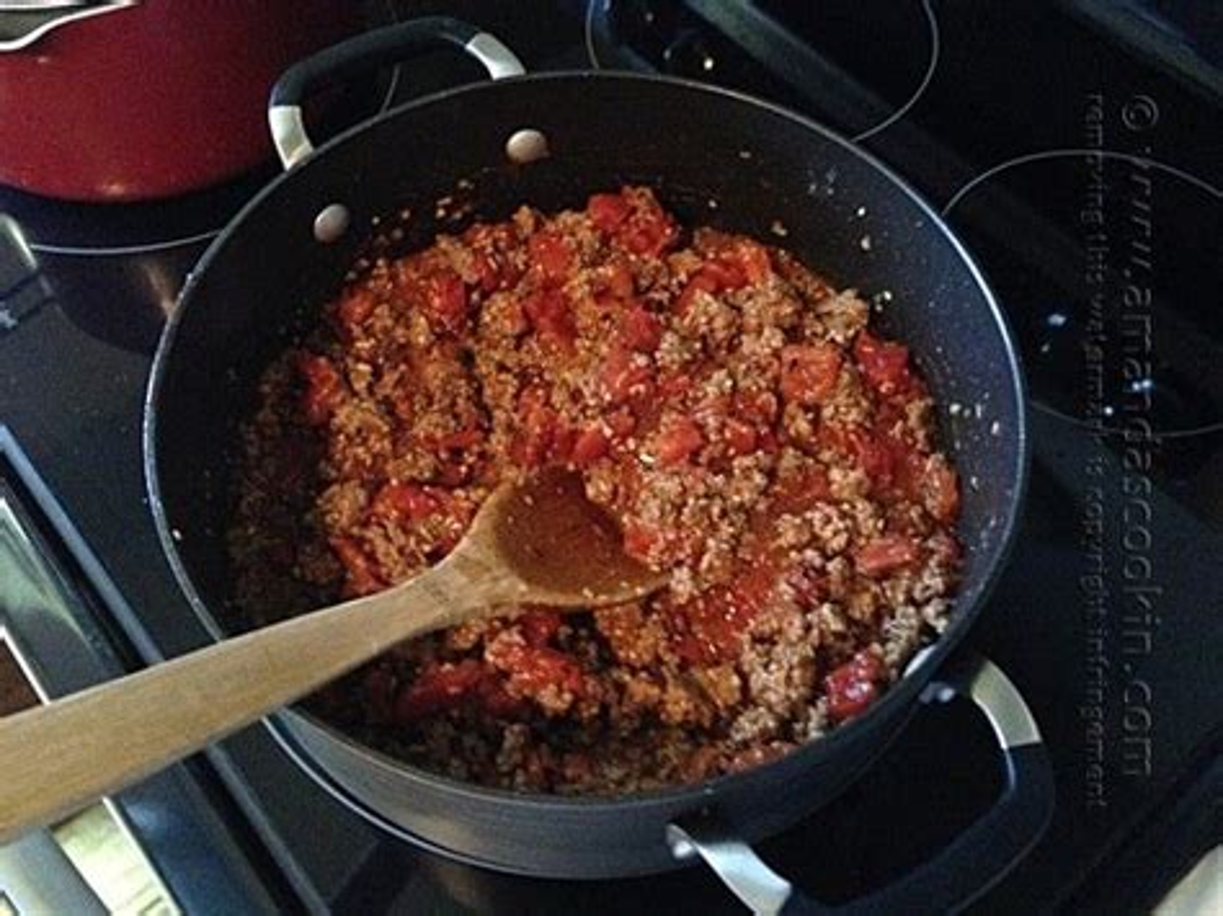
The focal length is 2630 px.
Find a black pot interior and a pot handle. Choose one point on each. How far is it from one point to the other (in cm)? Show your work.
Black pot interior: pixel (581, 161), depth ≈ 99.4 cm
Pot handle: pixel (370, 60), depth ≈ 94.6 cm
Difference across the image ≈ 8.2 cm
Depth difference = 99.4 - 94.6 = 4.8 cm
Straight-line distance = √(difference across the image² + depth difference²) = √(8.2² + 4.8²) = 9.5 cm
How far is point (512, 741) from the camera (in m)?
0.87
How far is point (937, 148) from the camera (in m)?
1.03
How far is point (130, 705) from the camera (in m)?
0.77
